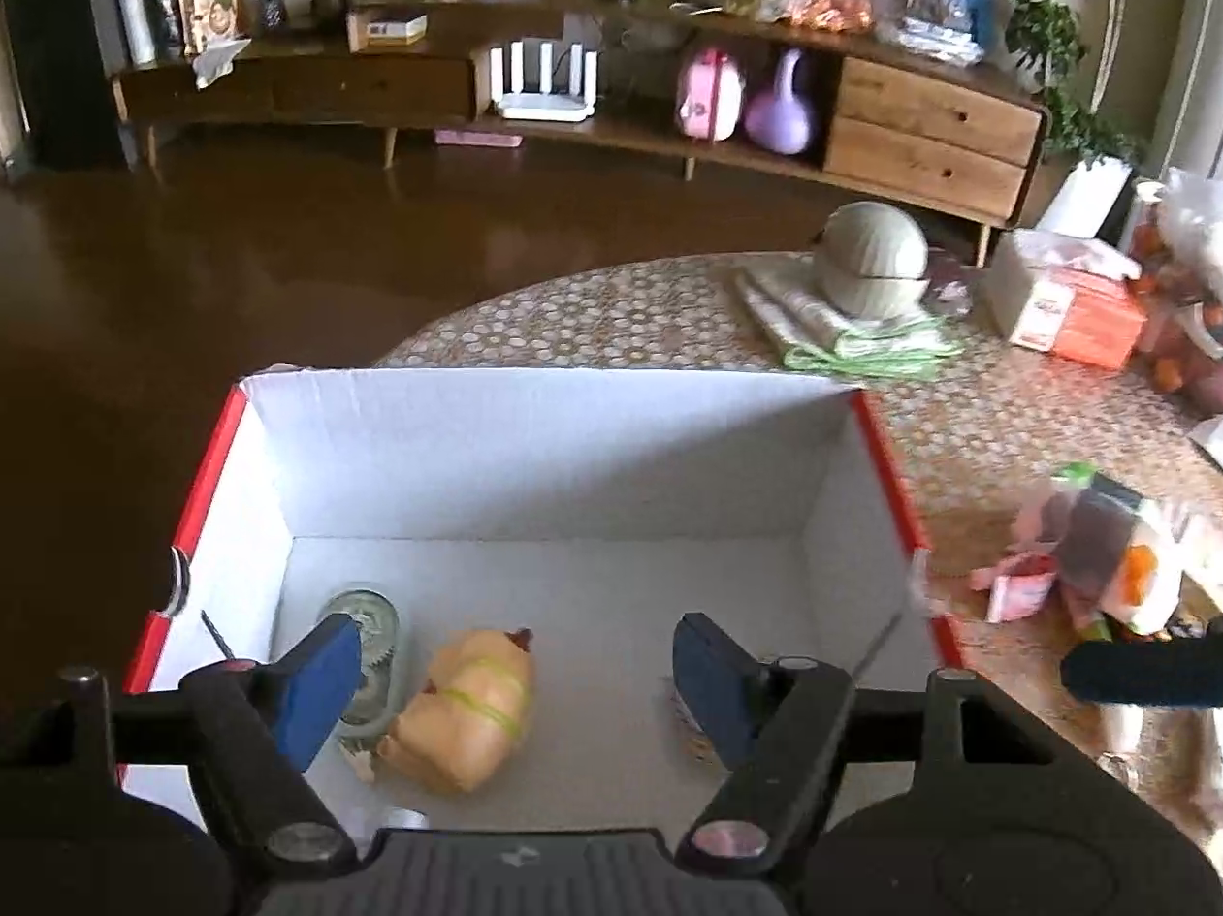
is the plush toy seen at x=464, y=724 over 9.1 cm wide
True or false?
false
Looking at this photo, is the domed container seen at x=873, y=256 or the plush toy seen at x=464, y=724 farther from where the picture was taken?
the domed container
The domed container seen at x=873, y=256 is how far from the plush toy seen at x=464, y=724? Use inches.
around 16 in
